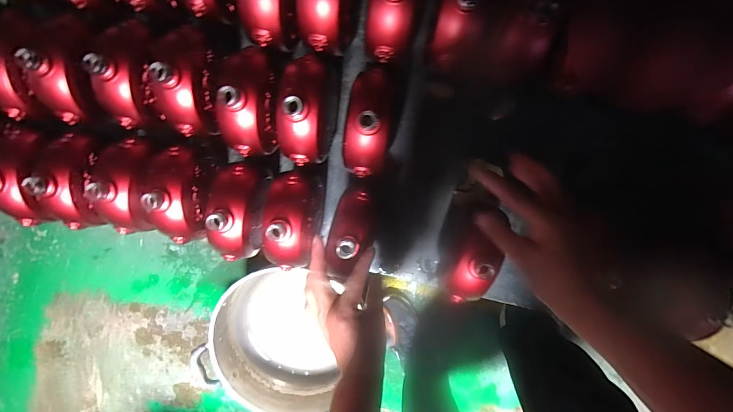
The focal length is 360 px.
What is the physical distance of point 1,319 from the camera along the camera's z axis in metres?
0.957

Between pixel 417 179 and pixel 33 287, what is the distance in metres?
1.068

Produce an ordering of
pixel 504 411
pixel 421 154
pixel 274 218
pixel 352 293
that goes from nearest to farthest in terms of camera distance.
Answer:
pixel 352 293
pixel 274 218
pixel 421 154
pixel 504 411

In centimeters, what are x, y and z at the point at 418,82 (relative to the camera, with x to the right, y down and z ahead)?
(7.8, -18.7, 54.1)

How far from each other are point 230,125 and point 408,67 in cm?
26.8

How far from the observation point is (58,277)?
0.934m

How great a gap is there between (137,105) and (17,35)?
0.483 ft

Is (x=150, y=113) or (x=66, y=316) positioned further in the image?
(x=66, y=316)

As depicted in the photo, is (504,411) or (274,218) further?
(504,411)

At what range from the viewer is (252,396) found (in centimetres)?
77.4

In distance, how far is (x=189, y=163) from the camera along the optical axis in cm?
48.1

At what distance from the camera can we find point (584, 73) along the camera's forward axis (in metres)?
0.491

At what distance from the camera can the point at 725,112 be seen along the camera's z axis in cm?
43.1

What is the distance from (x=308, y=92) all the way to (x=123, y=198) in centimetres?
28.9

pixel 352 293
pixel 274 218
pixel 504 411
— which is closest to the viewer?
pixel 352 293

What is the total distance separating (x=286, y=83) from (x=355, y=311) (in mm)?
284

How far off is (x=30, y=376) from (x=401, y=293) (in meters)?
1.071

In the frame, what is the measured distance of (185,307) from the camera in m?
0.945

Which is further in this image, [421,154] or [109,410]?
[109,410]

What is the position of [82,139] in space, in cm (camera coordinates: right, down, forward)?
(-39.5, -9.2, 49.8)

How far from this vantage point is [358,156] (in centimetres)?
46.3

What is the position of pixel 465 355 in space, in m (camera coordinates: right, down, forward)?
(0.250, 0.377, 0.903)

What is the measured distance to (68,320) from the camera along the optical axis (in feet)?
3.130
